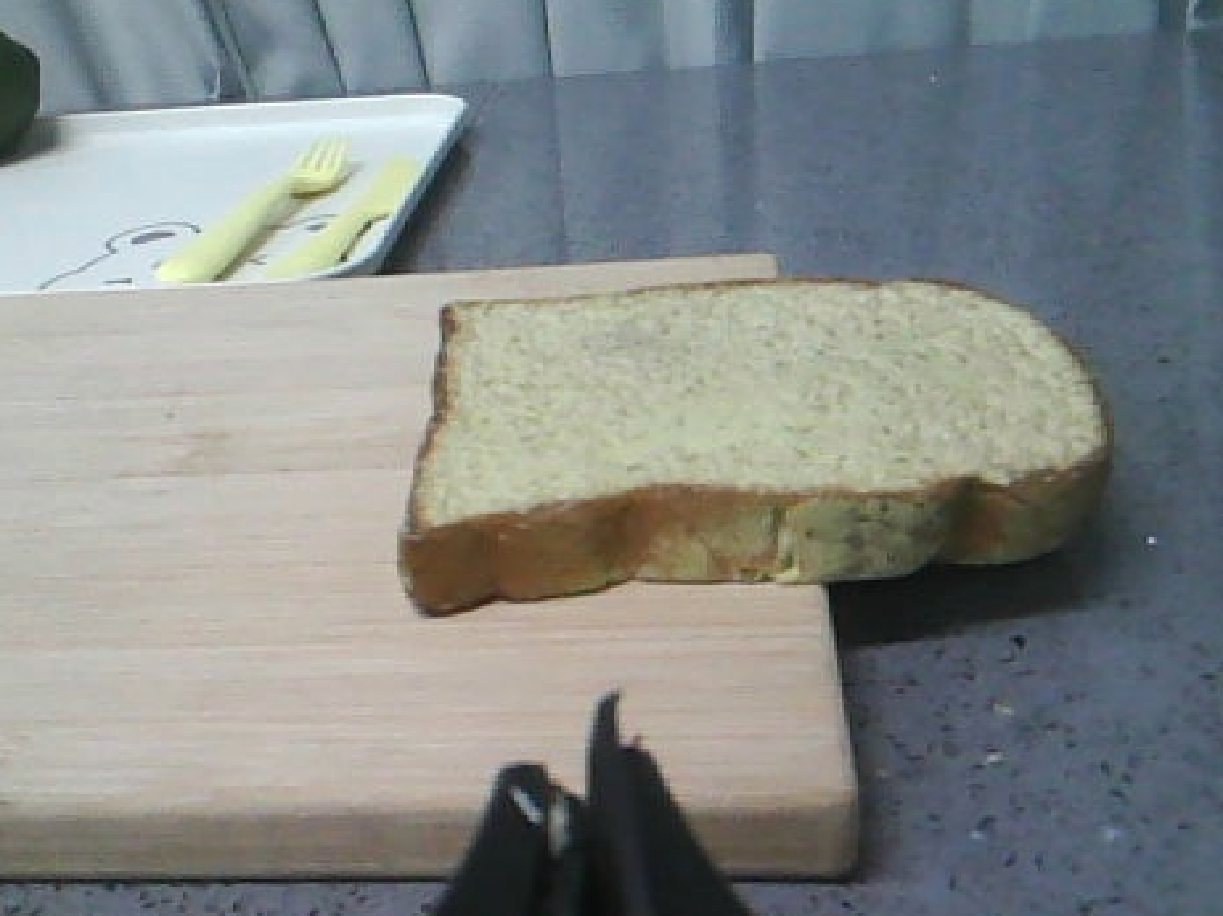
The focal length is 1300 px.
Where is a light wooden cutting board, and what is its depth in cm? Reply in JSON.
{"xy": [67, 612], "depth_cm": 25.8}
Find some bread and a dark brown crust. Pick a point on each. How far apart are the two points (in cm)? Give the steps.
Bread: at (737, 427), depth ≈ 26.6 cm
Dark brown crust: at (655, 533), depth ≈ 24.7 cm
Difference across the image ≈ 2.8 cm
Depth difference = 26.6 − 24.7 = 1.9 cm
Total distance = √(difference across the image² + depth difference²) = √(2.8² + 1.9²) = 3.4 cm
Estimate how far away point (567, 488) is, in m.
0.249
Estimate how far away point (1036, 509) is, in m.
0.245
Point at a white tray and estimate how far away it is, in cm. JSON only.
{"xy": [101, 194], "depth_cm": 57.6}
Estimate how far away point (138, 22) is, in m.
0.745
